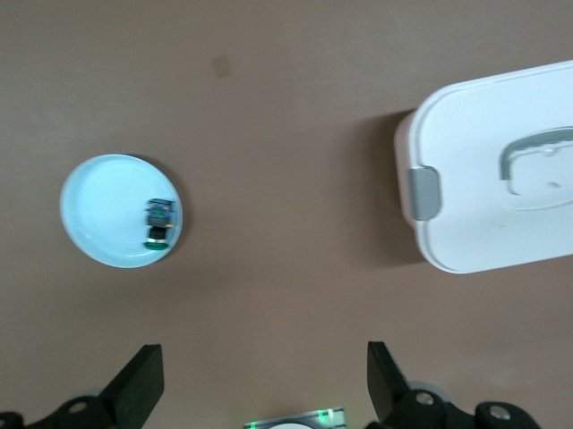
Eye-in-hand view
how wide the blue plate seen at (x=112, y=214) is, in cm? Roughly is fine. roughly 19 cm
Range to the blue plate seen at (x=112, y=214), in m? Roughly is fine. roughly 0.56 m
